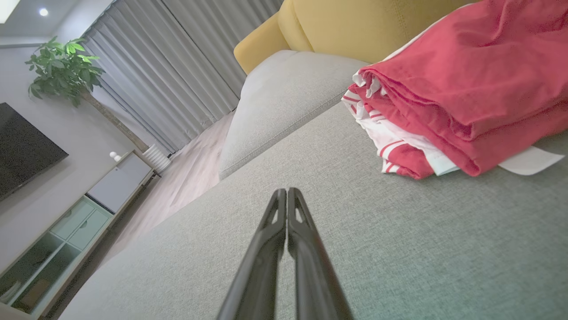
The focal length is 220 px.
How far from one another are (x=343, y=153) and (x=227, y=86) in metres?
3.622

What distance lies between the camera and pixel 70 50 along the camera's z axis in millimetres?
2489

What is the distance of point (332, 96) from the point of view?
557 millimetres

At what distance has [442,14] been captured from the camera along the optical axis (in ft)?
1.420

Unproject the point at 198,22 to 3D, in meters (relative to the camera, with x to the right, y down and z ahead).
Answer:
(-1.199, -2.159, 2.988)

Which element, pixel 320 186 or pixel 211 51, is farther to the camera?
pixel 211 51

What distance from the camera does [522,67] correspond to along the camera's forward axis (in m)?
0.146

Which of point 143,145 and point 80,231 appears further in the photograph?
point 143,145

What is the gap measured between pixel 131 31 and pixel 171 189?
248.1 cm

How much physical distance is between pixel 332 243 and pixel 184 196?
1832 millimetres

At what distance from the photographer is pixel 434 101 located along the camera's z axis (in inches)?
5.99

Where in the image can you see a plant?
(62, 66)

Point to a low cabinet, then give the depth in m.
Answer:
[84, 209], 1.906 m

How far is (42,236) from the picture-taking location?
5.165 feet

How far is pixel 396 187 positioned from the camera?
0.613 ft

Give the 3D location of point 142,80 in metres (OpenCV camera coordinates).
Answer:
(-2.174, -1.490, 3.292)

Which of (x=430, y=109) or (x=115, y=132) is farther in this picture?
(x=115, y=132)

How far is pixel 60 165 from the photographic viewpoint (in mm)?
2193

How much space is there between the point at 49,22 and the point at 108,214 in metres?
2.796
